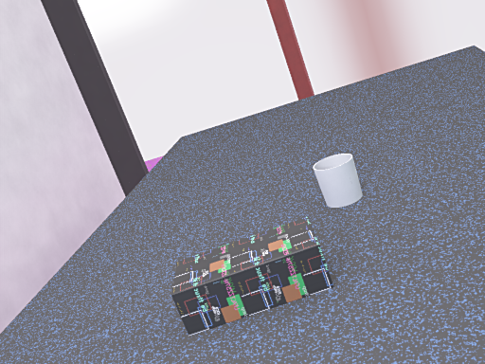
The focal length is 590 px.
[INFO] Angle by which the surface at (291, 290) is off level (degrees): 90
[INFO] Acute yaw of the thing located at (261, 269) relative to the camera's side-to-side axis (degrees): 3
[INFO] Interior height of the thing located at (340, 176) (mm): 45
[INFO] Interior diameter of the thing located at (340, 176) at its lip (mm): 43
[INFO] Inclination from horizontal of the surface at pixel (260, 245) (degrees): 0
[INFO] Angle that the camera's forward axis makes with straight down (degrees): 74
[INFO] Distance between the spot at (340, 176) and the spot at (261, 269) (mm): 194
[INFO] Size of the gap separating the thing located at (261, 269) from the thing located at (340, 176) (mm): 108
